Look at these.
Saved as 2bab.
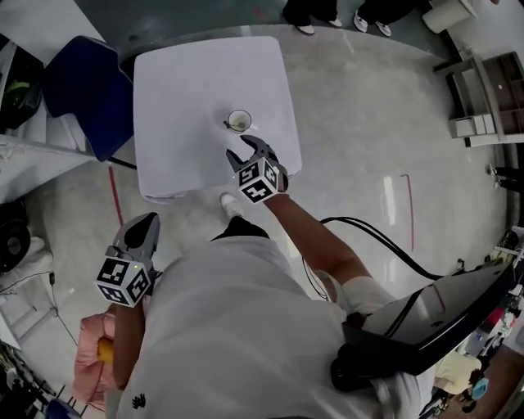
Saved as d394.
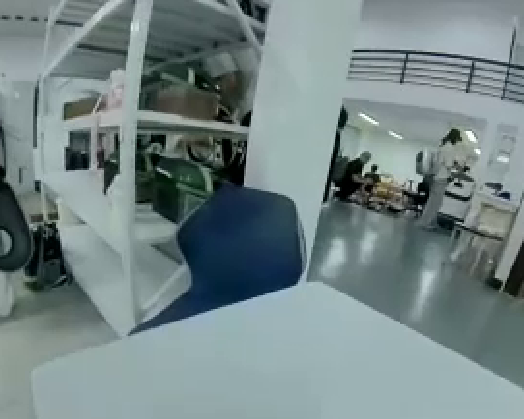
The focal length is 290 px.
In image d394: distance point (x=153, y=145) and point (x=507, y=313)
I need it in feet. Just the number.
8.6
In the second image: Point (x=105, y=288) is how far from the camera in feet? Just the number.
5.2
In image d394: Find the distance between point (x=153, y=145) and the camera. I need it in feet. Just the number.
5.4
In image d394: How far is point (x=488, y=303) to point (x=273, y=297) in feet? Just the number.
7.0
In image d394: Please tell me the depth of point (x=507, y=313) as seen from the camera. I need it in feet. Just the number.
5.3
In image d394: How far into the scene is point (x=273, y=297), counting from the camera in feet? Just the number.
2.0
